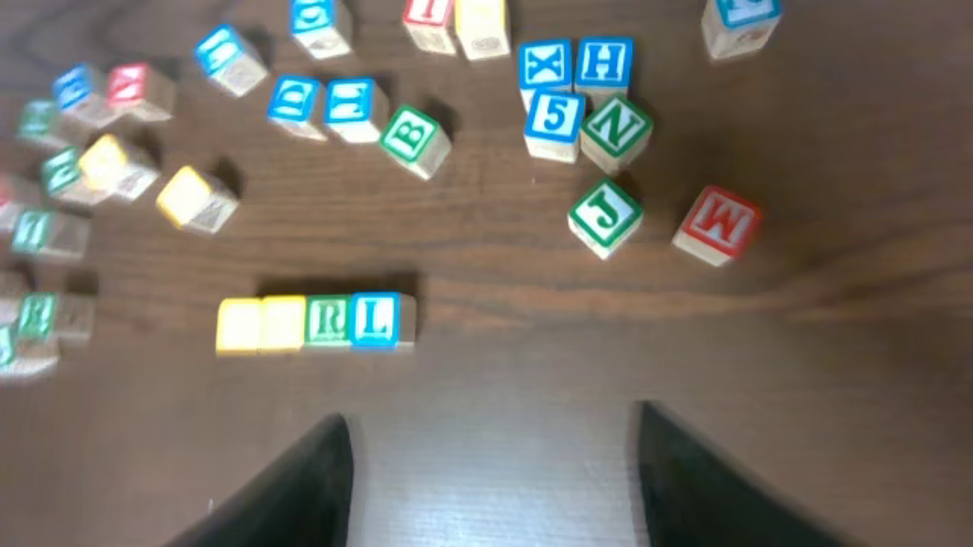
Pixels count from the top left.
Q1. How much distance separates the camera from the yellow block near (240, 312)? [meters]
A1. The yellow block near (240, 312) appears at a camera distance of 0.307 m.

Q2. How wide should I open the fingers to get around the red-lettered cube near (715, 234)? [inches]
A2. For the red-lettered cube near (715, 234), the width is 1.3 in.

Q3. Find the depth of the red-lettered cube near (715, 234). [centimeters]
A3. The depth of the red-lettered cube near (715, 234) is 25.3 cm.

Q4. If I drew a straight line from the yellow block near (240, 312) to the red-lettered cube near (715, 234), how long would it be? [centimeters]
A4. The distance from the yellow block near (240, 312) to the red-lettered cube near (715, 234) is 27.9 cm.

